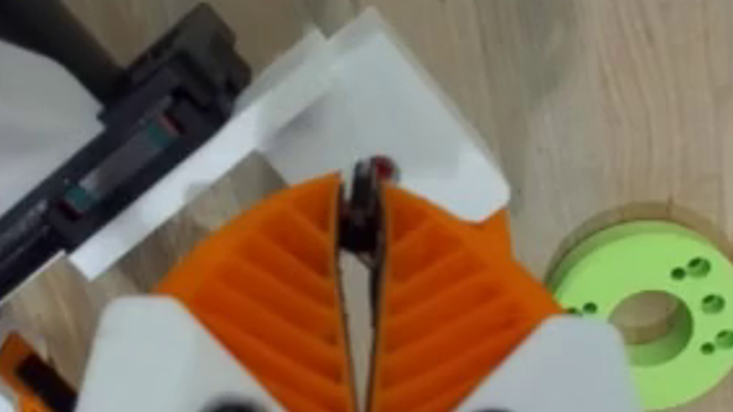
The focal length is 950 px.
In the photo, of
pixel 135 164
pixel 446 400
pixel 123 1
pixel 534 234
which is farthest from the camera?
pixel 534 234

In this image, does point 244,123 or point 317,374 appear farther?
point 244,123

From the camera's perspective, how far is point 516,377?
12.6 centimetres

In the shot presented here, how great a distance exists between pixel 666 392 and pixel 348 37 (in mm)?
292

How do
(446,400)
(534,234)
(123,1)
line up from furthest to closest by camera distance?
(534,234)
(123,1)
(446,400)

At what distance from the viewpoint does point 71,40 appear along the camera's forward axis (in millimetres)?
232

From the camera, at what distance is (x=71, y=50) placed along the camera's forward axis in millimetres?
230

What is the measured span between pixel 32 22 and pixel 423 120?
9.7 centimetres

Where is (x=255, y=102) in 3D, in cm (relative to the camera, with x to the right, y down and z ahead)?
(-2.6, -2.4, 21.6)

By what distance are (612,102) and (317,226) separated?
284 mm

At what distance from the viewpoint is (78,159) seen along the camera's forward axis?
212 mm

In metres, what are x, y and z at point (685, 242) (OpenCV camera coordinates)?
(0.140, 0.016, 0.421)

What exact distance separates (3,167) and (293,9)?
224 mm

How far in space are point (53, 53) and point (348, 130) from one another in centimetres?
7.3

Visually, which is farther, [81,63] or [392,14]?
[392,14]

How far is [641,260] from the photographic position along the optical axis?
1.387ft

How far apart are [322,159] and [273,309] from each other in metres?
0.094

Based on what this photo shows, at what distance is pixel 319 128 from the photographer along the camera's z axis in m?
0.229

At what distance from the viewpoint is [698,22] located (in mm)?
407

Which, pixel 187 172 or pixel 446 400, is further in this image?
pixel 187 172

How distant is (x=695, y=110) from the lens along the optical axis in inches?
16.54

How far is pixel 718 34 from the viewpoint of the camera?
0.409 m

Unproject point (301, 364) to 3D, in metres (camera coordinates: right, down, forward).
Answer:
(-0.009, 0.022, 0.134)
